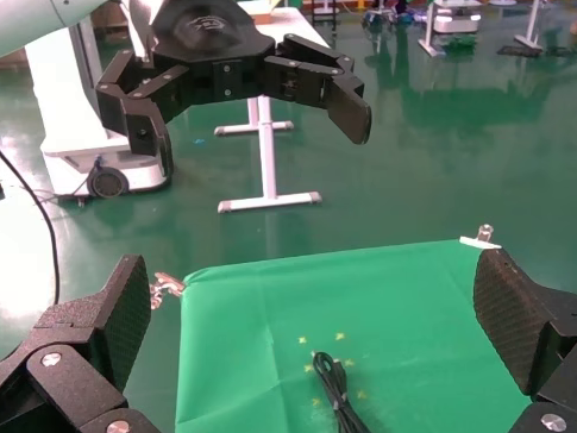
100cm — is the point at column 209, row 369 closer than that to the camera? yes
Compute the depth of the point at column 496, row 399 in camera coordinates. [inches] 27.2in
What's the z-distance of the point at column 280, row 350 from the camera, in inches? 30.7in
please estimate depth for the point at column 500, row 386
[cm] 70.9cm
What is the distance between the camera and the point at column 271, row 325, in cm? 83.1cm
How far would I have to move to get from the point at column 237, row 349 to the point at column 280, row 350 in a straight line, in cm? 6.6cm
